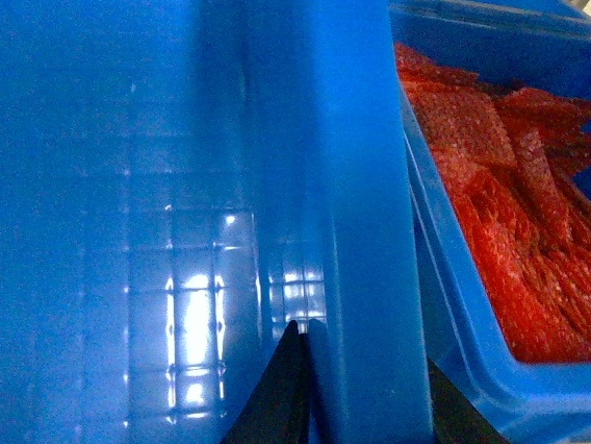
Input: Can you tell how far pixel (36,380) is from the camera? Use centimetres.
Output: 19.6 centimetres
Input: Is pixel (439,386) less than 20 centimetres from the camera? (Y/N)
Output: Y
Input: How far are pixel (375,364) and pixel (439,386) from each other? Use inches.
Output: 0.7 inches
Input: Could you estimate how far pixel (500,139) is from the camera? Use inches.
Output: 18.3 inches
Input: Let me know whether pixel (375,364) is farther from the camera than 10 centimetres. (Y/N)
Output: N
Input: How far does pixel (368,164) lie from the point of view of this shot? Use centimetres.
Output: 6.9 centimetres
